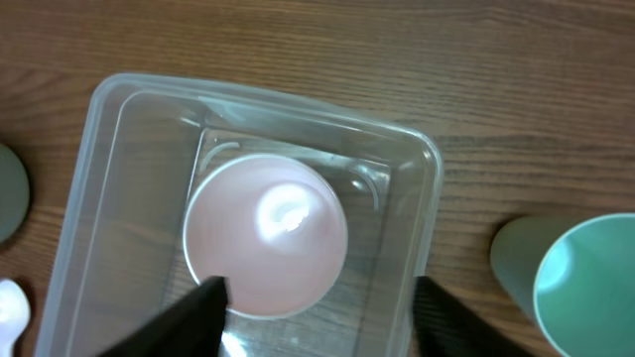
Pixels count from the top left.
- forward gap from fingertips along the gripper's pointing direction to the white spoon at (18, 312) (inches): 5.1
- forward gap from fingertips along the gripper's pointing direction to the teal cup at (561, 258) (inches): 4.3
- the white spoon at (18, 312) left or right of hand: left
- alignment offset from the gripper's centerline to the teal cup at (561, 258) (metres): right: 0.173; down: 0.074
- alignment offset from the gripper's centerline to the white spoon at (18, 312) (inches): left: 10.1; down: 5.9
